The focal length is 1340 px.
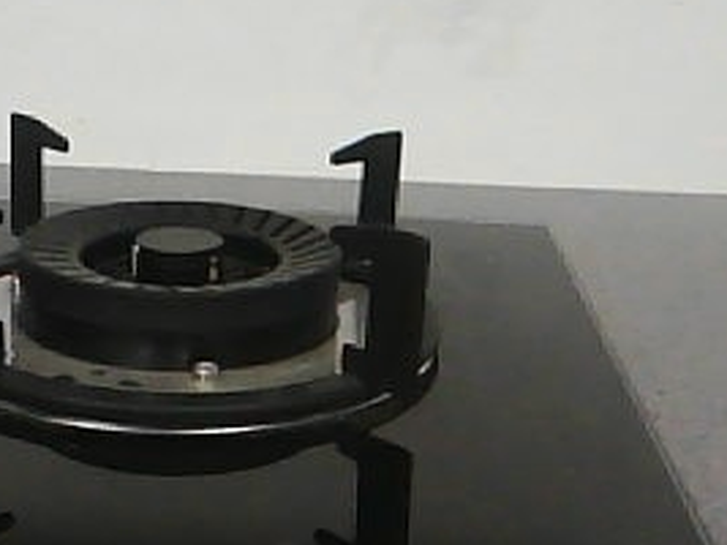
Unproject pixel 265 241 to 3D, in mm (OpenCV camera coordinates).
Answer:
(-34, -11, 461)

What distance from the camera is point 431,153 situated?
2.432 ft

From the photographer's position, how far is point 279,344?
414mm

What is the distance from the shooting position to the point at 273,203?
2.217 ft

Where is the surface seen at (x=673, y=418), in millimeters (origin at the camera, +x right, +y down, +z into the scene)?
(97, 46, 434)

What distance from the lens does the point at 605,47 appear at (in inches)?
28.49

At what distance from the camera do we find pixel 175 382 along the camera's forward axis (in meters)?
0.39

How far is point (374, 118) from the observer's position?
73.3 cm

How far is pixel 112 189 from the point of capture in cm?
68.3

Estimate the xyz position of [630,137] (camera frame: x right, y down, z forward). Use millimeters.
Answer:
(142, -72, 742)

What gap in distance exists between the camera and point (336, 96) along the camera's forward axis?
72.8 cm

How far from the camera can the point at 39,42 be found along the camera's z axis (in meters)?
0.71
